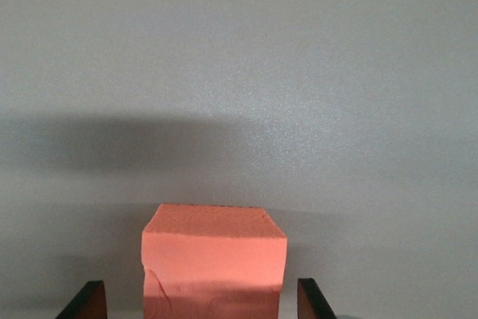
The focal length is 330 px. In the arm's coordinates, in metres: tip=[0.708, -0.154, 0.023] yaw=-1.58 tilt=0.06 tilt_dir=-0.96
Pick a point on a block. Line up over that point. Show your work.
Block: pixel (212, 295)
Spot straight below the gripper: (203, 292)
Error right in the picture: about 0.004 m
Error up in the picture: about 0.010 m
Picture right, in the arm's axes = (cos(yaw), sin(yaw)) = (cos(-1.58), sin(-1.58)) = (-0.009, -1.000)
Picture up, in the arm's axes = (-sin(yaw), cos(yaw)) = (1.000, -0.009)
Move = error right * picture right + error up * picture up = 0.004 * (-0.009, -1.000) + 0.010 * (1.000, -0.009) = (0.010, -0.004) m
Target = tip + move = (0.708, -0.154) + (0.010, -0.004) = (0.718, -0.158) m
Distance to move = sqrt(0.010^2 + (-0.004)^2) = 0.011 m
Already lined up (within 0.02 m)? 0.011 < 0.02, so yes
